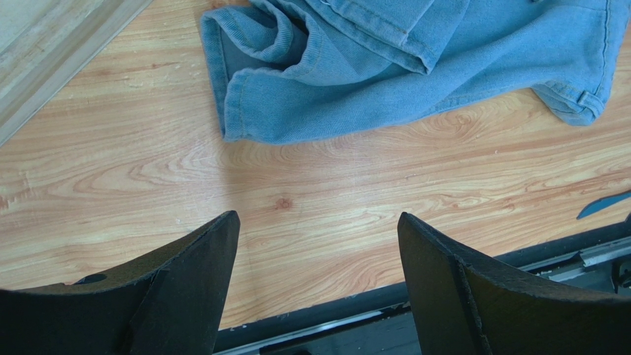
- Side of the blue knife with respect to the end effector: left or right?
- Right.
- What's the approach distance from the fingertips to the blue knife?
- ~15.4 cm.
